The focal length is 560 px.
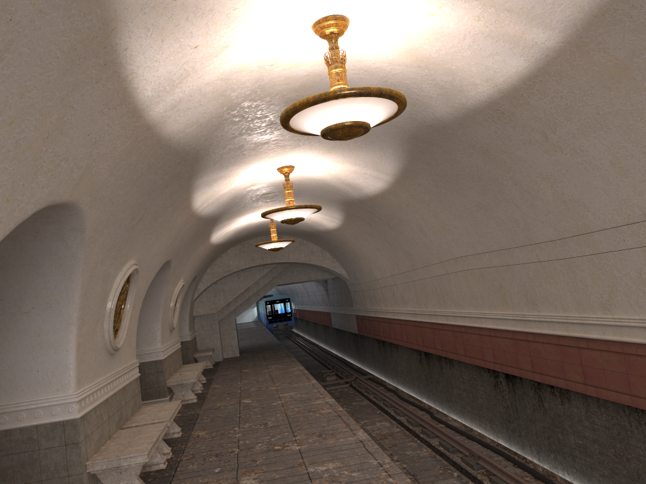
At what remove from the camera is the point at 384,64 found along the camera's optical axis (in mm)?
5321

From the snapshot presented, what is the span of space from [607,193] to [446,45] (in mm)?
2118

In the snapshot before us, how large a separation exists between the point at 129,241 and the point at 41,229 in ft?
6.07

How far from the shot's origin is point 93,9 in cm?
291

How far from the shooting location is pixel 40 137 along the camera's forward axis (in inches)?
133

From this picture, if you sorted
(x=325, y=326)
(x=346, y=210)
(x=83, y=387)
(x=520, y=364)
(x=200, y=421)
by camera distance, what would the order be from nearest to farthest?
1. (x=83, y=387)
2. (x=520, y=364)
3. (x=200, y=421)
4. (x=346, y=210)
5. (x=325, y=326)

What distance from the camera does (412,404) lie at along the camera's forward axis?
13076 millimetres

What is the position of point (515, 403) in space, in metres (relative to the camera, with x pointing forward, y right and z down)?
(8.62, 2.96, 2.49)

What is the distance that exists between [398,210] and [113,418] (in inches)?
232

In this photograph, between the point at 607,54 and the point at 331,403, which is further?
the point at 331,403

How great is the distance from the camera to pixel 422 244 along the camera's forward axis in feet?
34.9

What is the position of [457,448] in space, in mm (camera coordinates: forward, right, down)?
(9143, 2201, 3377)

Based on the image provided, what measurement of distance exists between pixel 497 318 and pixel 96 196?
20.2ft

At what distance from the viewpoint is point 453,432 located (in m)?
10.5

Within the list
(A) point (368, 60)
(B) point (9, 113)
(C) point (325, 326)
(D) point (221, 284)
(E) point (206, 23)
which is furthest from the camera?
(C) point (325, 326)

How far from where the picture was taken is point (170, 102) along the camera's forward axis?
466 centimetres

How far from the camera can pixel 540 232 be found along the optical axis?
265 inches

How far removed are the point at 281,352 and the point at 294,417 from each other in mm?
10949

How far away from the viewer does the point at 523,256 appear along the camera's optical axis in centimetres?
737

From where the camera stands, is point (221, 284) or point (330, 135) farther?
point (221, 284)

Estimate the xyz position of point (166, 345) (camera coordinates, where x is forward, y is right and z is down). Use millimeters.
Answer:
(12110, -3393, 2233)

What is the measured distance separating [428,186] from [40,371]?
5.65m

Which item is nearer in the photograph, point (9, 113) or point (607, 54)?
point (9, 113)
